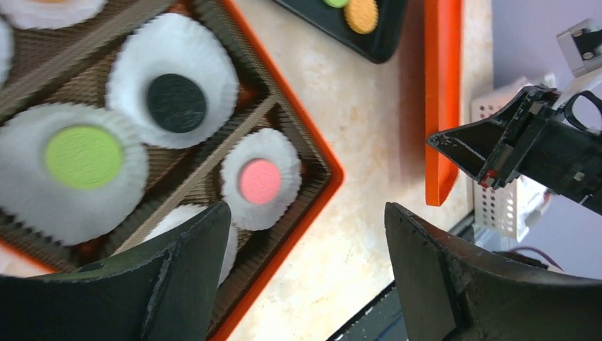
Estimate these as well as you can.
Query: Scanning the photo from top to bottom, do you reach the orange cookie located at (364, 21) after the white paper cup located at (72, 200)? Format: JSON
Result: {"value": "no"}
Query: If the image were mirrored left-to-right, which side would the orange cookie be on relative to the white paper cup, left or right? Format: JSON
Result: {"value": "left"}
Query: If this photo were turned upside down, would the orange cookie show up to the left or right of the white paper cup? Format: JSON
Result: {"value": "left"}
Query: With two side-by-side cameras at this spot, which would have the bigger pixel offset between views: the orange cookie or the white paper cup? Format: JSON
Result: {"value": "the white paper cup"}
Query: If the rule is 'grab the white paper cup unless it is farther from the camera than the orange cookie', should the white paper cup be grabbed? Format: JSON
Result: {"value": "yes"}
